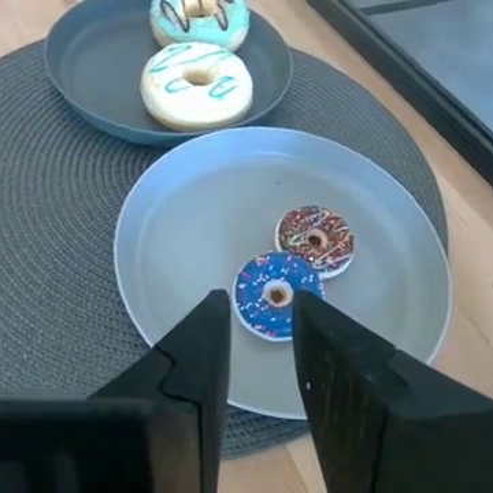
Checking alignment with the light grey plate @ (381,234): does the arm go left or right?
=> right
If the hand keeps moving straight where it points, how far until the fingertips are level with the light grey plate @ (381,234)?
=> about 7.0 inches
